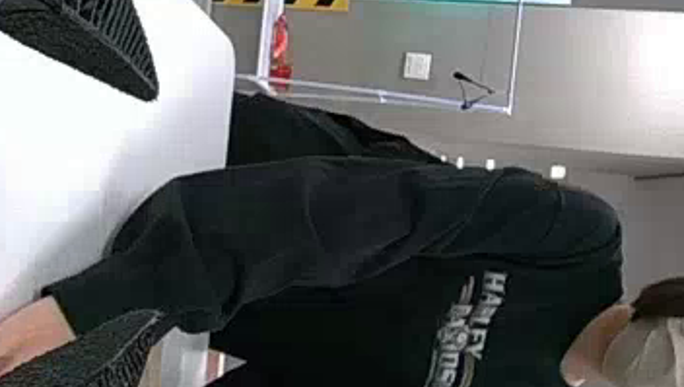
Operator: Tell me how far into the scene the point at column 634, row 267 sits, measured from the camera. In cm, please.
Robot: 270.2 centimeters
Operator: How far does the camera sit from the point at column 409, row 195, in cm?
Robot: 44.6 centimeters
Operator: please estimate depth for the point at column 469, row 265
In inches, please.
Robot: 22.1 inches
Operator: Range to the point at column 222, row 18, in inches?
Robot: 86.4 inches
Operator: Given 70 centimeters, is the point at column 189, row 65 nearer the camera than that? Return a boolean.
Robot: True
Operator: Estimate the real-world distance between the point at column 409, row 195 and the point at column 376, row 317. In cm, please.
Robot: 22.2 centimeters
